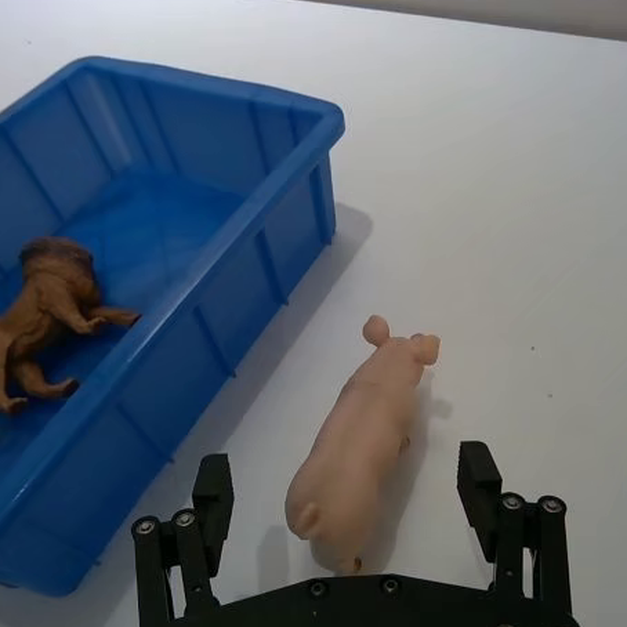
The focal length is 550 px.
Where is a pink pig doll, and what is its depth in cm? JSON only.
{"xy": [357, 438], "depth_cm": 18.0}
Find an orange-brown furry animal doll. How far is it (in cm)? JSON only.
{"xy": [29, 329], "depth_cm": 24.8}
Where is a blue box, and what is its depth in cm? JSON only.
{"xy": [234, 290], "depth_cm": 23.1}
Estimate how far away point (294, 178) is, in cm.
23.4
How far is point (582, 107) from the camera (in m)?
0.352
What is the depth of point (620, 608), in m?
0.185
